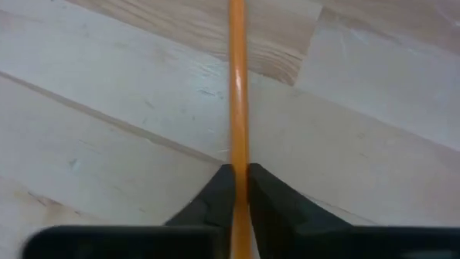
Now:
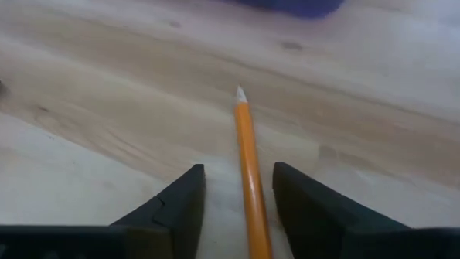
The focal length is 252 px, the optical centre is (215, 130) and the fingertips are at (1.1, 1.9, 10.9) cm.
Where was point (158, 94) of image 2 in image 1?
out of view
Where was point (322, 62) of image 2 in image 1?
out of view
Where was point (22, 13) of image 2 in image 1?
out of view
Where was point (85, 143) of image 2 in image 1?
[87, 4]
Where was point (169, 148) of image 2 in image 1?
[176, 9]
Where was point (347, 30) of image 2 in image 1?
out of view
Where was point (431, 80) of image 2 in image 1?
out of view
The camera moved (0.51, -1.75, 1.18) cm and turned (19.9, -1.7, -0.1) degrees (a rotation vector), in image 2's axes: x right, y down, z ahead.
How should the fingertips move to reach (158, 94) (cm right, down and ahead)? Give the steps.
In image 1: out of view, so can't triangulate
Depth by eye ≈ 10.3 cm
Right of the camera = (x − centre x) × depth ÷ focal length = (158 − 215) × 10.3 ÷ 252 = -2.3 cm
Down from the camera = (y − centre y) × depth ÷ focal length = (94 − 130) × 10.3 ÷ 252 = -1.5 cm
From the fingertips = (right, down, depth) − fingertips = (-2.3, -1.5, 10.3) − (1.1, 1.9, 10.9) = (-3.4, -3.4, -0.6) cm
Would closing now pinch that exact spot? no
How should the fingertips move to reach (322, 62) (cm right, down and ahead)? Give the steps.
In image 1: out of view, so can't triangulate
Depth by eye ≈ 11.2 cm
Right of the camera = (x − centre x) × depth ÷ focal length = (322 − 215) × 11.2 ÷ 252 = 4.8 cm
Down from the camera = (y − centre y) × depth ÷ focal length = (62 − 130) × 11.2 ÷ 252 = -3.0 cm
From the fingertips = (right, down, depth) − fingertips = (4.8, -3.0, 11.2) − (1.1, 1.9, 10.9) = (3.7, -4.9, 0.3) cm
Would closing now pinch that exact spot? no
